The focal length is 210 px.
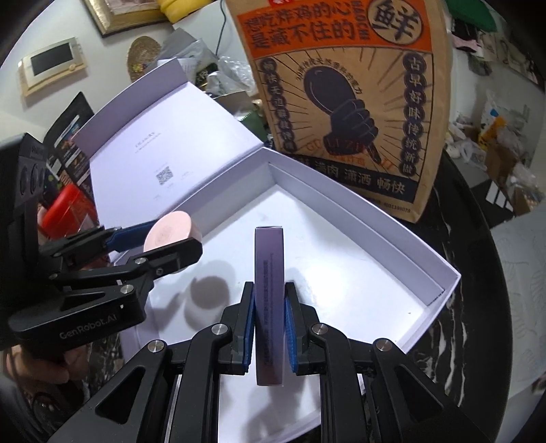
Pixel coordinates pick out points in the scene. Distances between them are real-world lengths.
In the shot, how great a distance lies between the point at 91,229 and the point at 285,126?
0.673 feet

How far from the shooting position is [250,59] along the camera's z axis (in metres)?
0.131

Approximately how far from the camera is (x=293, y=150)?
19.6cm

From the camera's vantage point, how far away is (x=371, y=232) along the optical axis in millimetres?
144

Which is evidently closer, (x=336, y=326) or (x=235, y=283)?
(x=336, y=326)

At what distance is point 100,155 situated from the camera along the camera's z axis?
24.1cm

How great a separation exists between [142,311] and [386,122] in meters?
0.186

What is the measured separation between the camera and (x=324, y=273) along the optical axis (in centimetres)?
16.9

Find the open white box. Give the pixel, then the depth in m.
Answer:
[389,221], 0.120 m

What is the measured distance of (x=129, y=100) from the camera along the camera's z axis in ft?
0.763

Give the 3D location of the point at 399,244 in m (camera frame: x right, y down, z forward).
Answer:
(0.088, 0.008, 0.122)

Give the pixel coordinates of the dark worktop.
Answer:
(478, 273)

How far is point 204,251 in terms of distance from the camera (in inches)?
9.04

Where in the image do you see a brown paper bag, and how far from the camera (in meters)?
(345, 102), 0.126 meters

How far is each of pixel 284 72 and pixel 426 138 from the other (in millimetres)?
118

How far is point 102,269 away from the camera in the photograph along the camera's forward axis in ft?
0.289

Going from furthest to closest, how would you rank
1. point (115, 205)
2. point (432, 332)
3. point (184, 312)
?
1. point (115, 205)
2. point (184, 312)
3. point (432, 332)

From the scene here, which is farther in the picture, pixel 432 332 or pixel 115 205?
pixel 115 205

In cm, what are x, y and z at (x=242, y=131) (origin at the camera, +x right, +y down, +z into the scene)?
(-3.1, -11.9, 22.5)

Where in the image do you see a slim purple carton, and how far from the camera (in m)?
[270, 273], 0.102 m

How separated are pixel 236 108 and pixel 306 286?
26.6cm
